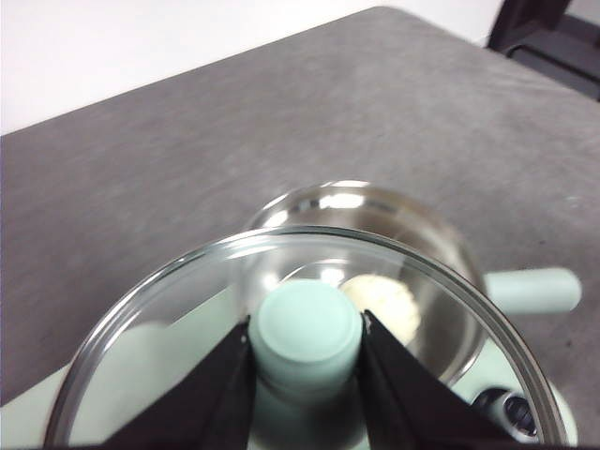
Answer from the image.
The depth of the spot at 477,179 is 0.55m.
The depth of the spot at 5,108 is 0.50m.
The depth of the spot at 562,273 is 0.30m.
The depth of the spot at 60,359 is 0.34m.
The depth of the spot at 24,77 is 0.49m.
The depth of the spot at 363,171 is 0.54m.
